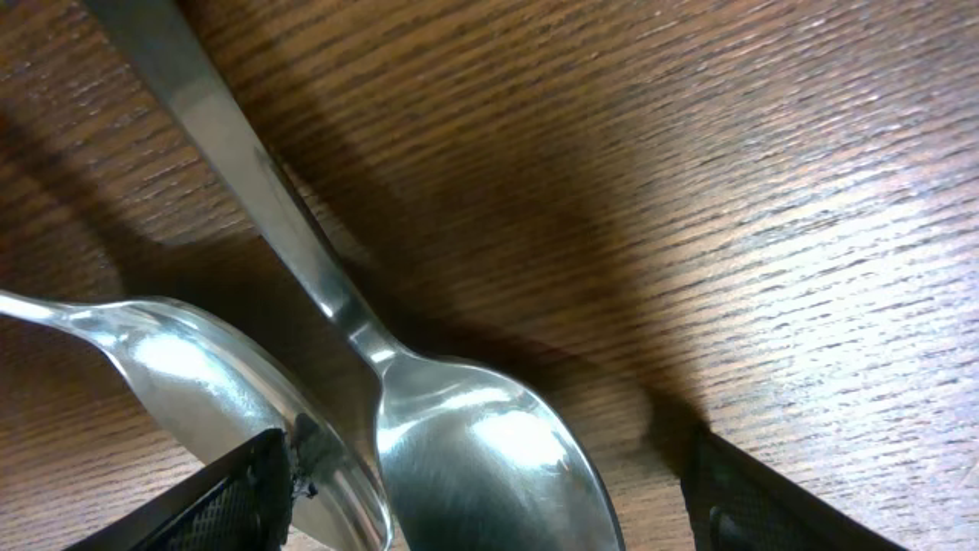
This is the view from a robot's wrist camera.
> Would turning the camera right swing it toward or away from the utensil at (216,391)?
away from
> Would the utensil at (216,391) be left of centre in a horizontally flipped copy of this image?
no
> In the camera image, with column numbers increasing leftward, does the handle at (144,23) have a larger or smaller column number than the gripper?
larger
